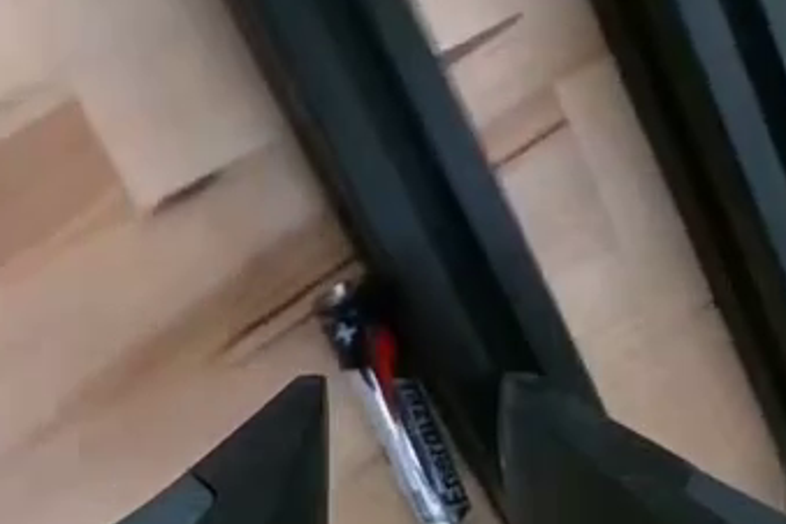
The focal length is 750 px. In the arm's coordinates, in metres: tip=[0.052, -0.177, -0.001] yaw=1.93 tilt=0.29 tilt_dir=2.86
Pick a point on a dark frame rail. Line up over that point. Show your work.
Dark frame rail: pixel (386, 207)
Spot straight below the gripper: (401, 379)
Error right in the image ≈ -0.004 m
Error up in the image ≈ 0.028 m
Image right, in the arm's axes = (cos(yaw), sin(yaw)) = (cos(1.93), sin(1.93)) = (-0.352, 0.936)
Image up, in the arm's axes = (-sin(yaw), cos(yaw)) = (-0.936, -0.352)
Move = error right × image right + error up × image up = -0.004 × (-0.352, 0.936) + 0.028 × (-0.936, -0.352) = (-0.025, -0.014) m
Target = tip + move = (0.052, -0.177) + (-0.025, -0.014) = (0.027, -0.191) m
Distance to move = √((-0.025)² + (-0.014)²) = 0.029 m
Lined up before moving (within 0.02 m)? 0.029 ≥ 0.02, so no
